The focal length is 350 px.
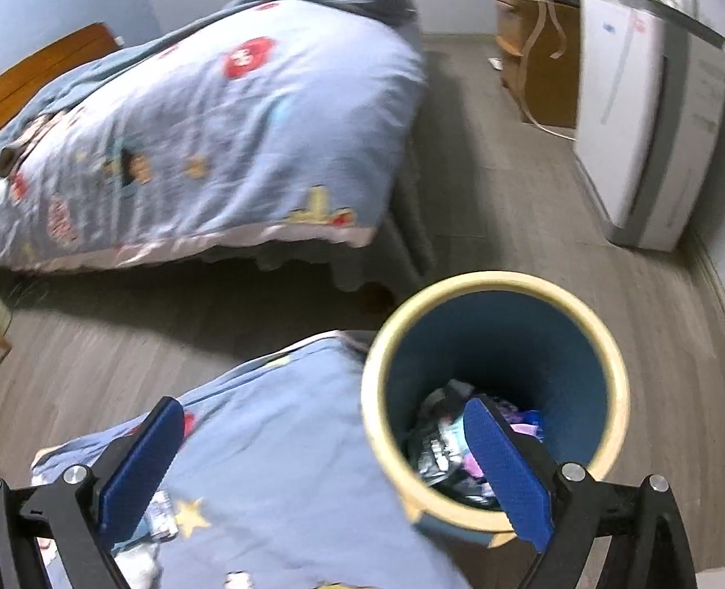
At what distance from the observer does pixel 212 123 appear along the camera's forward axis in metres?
0.393

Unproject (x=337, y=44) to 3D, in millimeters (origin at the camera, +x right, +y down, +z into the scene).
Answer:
(-20, -288, 325)

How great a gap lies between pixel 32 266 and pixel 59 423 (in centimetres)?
58.0

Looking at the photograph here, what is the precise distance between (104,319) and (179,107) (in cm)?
71.4

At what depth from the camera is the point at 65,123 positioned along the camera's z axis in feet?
1.797

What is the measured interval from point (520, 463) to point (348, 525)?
0.244 meters

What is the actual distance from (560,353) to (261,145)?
423 mm

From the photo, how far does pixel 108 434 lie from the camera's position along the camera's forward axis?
325 millimetres

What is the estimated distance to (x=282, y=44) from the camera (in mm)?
345

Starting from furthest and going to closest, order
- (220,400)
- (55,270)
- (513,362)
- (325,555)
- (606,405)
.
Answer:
1. (55,270)
2. (513,362)
3. (220,400)
4. (606,405)
5. (325,555)

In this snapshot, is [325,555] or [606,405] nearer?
[325,555]

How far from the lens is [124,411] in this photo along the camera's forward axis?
24.29 inches

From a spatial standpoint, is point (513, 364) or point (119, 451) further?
point (513, 364)

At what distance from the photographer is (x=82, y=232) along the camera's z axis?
1.968ft

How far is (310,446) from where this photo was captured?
305 millimetres

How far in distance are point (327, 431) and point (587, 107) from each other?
3.303ft

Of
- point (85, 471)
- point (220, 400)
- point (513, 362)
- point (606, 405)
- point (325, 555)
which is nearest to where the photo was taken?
point (85, 471)

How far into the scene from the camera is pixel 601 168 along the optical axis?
2.325 ft

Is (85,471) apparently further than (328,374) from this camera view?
No

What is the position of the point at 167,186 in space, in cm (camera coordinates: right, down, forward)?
(-30.7, -17.7, 47.7)

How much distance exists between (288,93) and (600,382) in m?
0.442

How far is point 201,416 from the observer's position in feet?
1.093

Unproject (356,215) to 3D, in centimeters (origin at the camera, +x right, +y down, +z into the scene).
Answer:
(-0.5, -7.5, 32.5)
